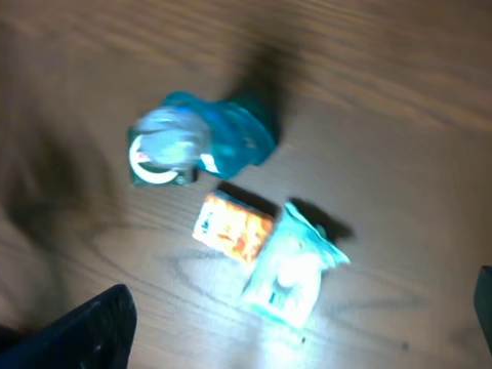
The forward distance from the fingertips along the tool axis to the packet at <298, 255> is 0.211 metres.
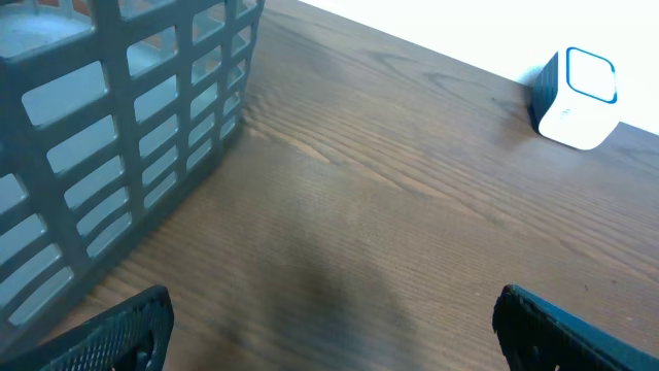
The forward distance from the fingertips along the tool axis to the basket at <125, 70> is 0.054 metres.
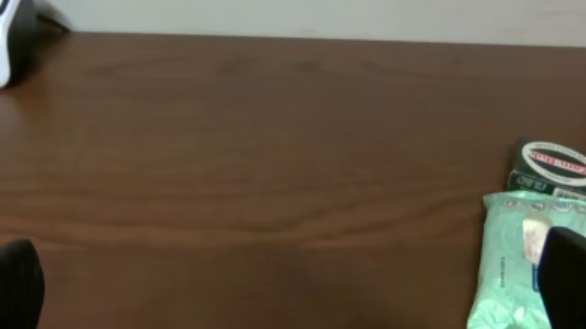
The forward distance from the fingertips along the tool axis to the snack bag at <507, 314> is 0.127 metres.
